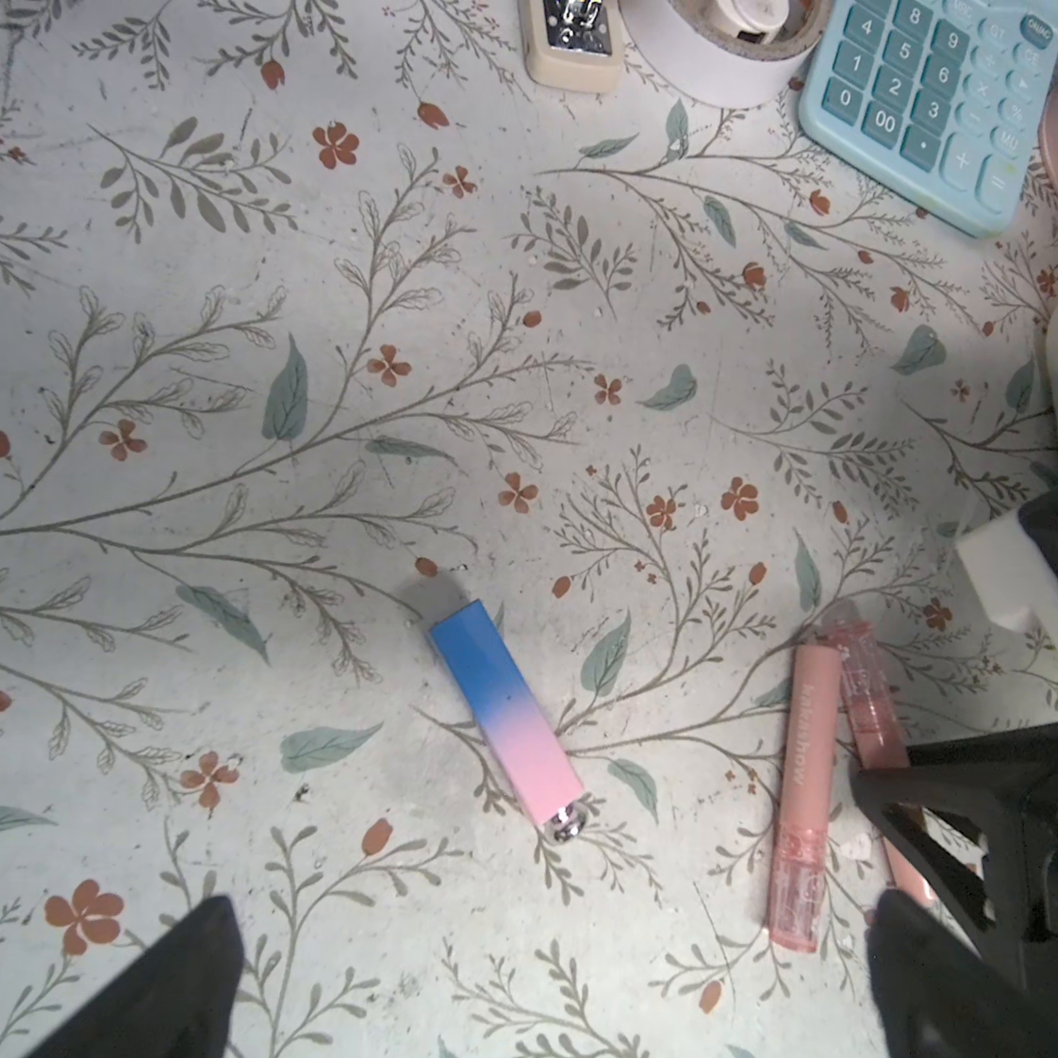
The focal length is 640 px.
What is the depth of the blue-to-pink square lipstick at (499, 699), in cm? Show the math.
Real size: about 7.8 cm
Opposite edges: (452, 615), (574, 832)
Size in the image = sqrt((574 - 452)^2 + (832 - 615)^2) = 249 px
Distance from the camera = focal length * real size / size in the image = 640 * 7.8 / 249 = 20.0 cm
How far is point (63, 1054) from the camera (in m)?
0.065
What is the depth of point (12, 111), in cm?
20.2
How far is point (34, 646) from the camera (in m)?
0.187
